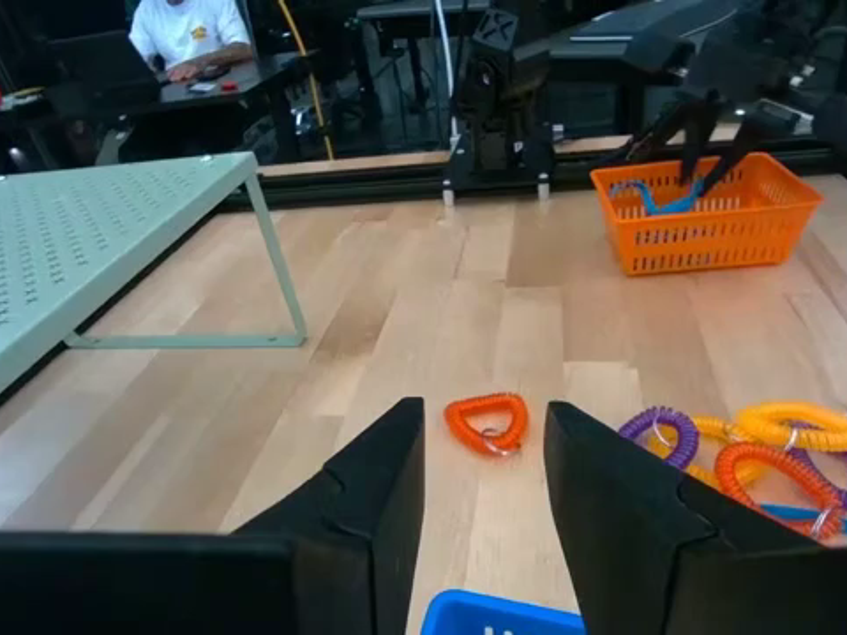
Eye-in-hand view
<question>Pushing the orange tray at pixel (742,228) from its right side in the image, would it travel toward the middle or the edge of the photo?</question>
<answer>the middle</answer>
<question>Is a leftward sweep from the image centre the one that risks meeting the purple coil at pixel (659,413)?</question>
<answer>no</answer>
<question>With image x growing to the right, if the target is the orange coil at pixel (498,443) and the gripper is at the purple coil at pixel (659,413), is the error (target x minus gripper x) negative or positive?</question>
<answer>negative</answer>
